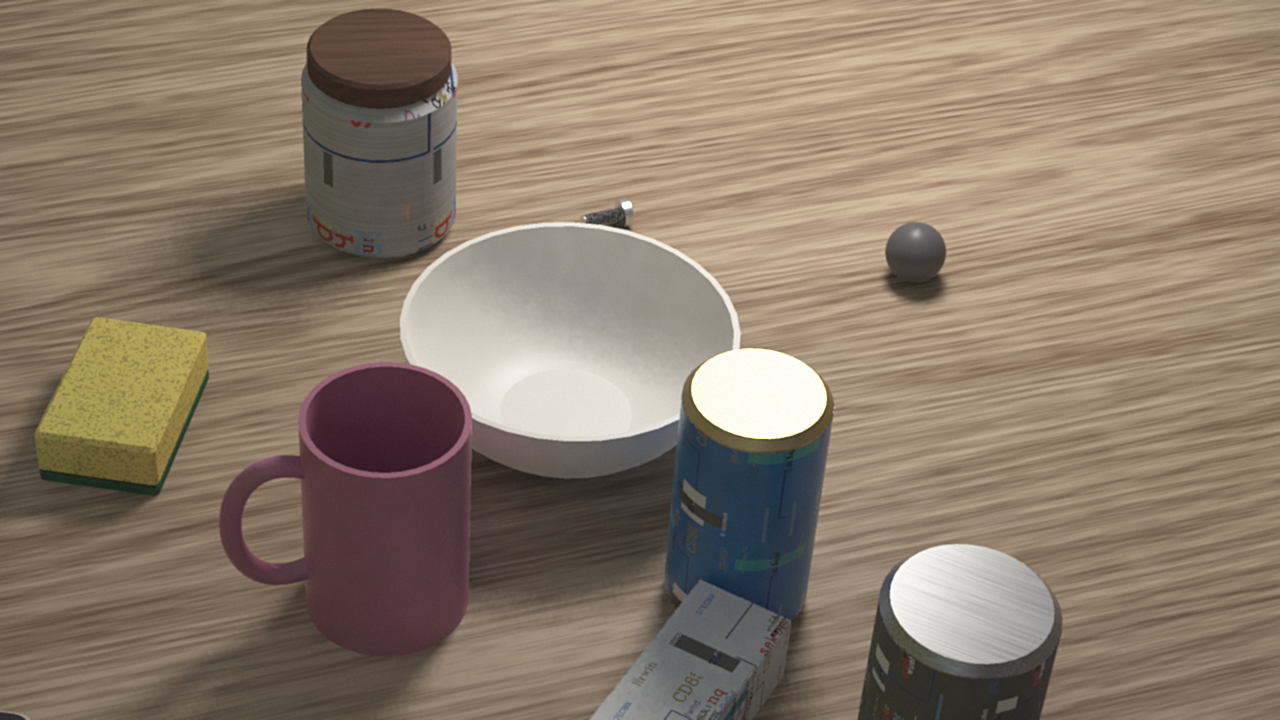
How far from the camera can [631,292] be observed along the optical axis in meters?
1.237

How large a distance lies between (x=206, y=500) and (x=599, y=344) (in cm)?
21.8

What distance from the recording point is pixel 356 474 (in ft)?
3.319

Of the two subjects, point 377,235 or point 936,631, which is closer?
point 936,631

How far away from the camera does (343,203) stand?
4.166 ft

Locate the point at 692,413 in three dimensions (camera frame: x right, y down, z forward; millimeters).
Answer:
(22, 23, 1038)

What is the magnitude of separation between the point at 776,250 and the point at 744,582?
0.967ft

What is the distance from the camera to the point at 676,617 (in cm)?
105.9

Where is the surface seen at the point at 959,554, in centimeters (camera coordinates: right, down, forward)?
(13.1, 8.0, 99.6)

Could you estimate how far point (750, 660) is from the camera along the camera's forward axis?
1043 mm

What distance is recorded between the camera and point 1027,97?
145.1 cm

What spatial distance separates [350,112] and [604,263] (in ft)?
0.491

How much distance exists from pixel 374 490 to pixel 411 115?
0.284 metres

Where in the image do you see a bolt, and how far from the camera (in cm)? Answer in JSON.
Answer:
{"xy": [612, 215], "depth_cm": 132.1}

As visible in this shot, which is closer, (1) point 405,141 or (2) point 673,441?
(2) point 673,441

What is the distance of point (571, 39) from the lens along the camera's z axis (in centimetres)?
146.9

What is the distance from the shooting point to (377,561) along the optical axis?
104.3 centimetres

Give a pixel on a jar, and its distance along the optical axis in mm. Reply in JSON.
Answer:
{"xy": [379, 133], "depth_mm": 1237}

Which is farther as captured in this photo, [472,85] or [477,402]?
[472,85]
